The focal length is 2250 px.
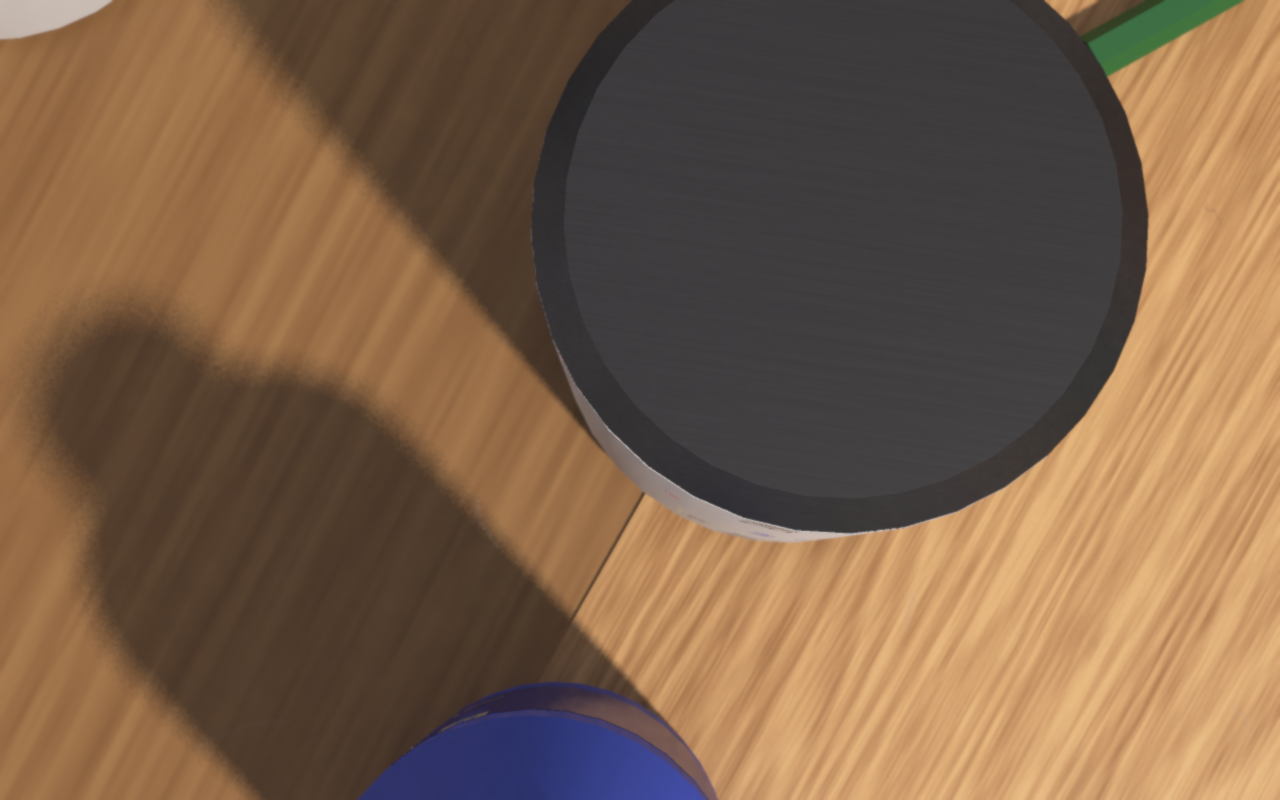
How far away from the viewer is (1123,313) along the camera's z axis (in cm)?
26.7

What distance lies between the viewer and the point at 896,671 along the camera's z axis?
0.371 m

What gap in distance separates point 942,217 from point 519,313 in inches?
4.88

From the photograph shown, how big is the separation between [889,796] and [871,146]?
14.1cm

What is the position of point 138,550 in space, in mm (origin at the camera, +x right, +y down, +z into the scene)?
(-83, 25, 373)

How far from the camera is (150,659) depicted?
372 mm

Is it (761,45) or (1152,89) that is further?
(1152,89)

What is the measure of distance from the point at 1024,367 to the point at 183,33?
0.583 ft

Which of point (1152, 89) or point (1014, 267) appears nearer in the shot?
point (1014, 267)

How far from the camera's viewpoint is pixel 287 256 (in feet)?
1.235

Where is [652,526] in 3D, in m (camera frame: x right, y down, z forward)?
(0.002, 0.021, 0.373)

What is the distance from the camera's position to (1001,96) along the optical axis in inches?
10.49

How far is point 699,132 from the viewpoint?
266 mm

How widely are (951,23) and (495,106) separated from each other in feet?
0.417

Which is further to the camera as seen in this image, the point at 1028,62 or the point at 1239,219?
the point at 1239,219

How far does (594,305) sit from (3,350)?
15.0cm

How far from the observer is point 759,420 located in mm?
264

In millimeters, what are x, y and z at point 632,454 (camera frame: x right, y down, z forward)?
(-1, 7, 273)

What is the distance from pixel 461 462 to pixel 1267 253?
0.456 feet

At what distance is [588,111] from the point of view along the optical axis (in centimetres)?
26.6

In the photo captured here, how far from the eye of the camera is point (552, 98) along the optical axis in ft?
1.242
